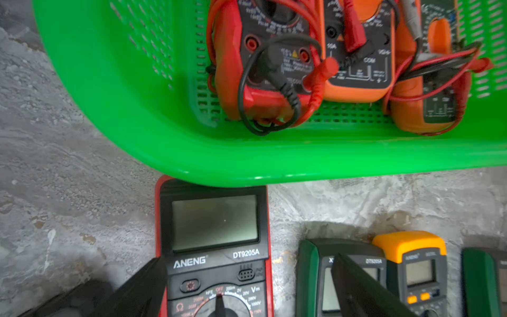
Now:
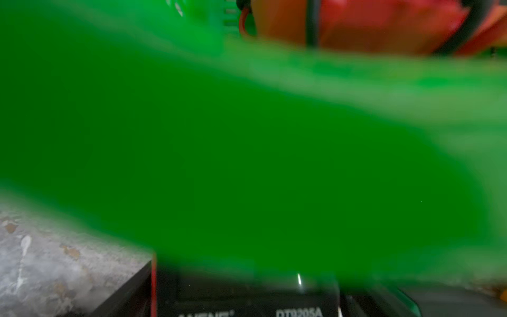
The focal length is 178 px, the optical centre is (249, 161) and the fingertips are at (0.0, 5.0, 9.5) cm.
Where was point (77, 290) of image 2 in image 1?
[93, 266]
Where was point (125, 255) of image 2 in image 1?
[130, 238]
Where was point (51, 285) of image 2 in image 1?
[73, 264]
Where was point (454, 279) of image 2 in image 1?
[347, 235]
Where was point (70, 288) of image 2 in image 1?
[88, 265]
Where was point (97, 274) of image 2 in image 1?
[109, 253]
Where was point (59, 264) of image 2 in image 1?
[79, 248]
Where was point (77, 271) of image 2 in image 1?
[94, 252]
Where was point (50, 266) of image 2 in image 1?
[71, 250]
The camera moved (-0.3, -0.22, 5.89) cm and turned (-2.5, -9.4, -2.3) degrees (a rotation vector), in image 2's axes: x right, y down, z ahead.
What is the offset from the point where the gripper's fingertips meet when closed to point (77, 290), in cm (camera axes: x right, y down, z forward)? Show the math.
Match in image 1: (93, 266)
Lens distortion: small
Corrected for the turn = (93, 266) rotated by (2.5, 9.4, 2.3) degrees = (138, 240)
Shift in x = 138 − 77 = 61 px
Pixels from centre = 138 − 249 = -111 px
Depth = (focal length × move right − pixels from centre × move ahead) ÷ shift = (178 × (-0.3) − (-111) × 5.89) ÷ 61 = (-53.4 − (-653.79)) ÷ 61 = 600.39 ÷ 61 = 9.8 cm
Right of the camera ≈ -9.6 cm
Down from the camera ≈ 6.7 cm
From the fingertips = (right, down, depth) − fingertips = (-9.6, 6.7, 9.8) − (0.0, 5.0, 9.5) = (-9.6, 1.7, 0.3) cm
If I closed now, would that point be between the fingertips? no
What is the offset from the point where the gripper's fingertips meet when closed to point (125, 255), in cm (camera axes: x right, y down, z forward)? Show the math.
Match in image 1: (130, 238)
Lens distortion: small
Corrected for the turn = (130, 238) rotated by (2.5, 9.4, 2.3) degrees = (167, 219)
Shift in x = 167 − 125 = 42 px
Pixels from centre = 167 − 249 = -82 px
Depth = (focal length × move right − pixels from centre × move ahead) ÷ shift = (178 × (-0.3) − (-82) × 5.89) ÷ 42 = (-53.4 − (-482.98)) ÷ 42 = 429.58 ÷ 42 = 10.2 cm
Right of the camera ≈ -7.1 cm
Down from the camera ≈ 5.0 cm
From the fingertips = (right, down, depth) − fingertips = (-7.1, 5.0, 10.2) − (0.0, 5.0, 9.5) = (-7.1, 0.0, 0.7) cm
If I closed now, would that point be between the fingertips? no
